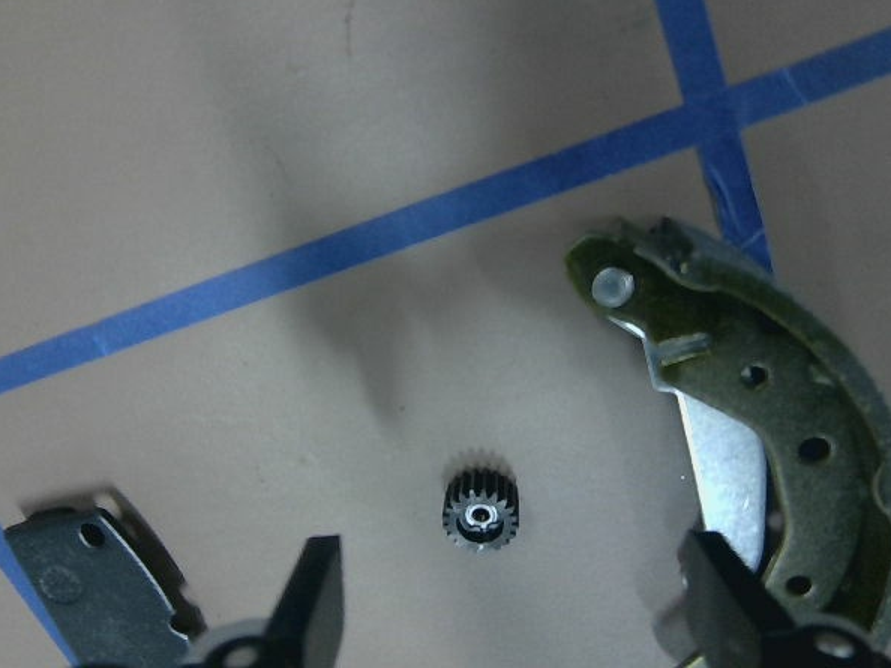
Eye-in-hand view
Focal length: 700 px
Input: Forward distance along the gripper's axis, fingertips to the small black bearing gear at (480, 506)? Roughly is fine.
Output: Roughly 4 cm
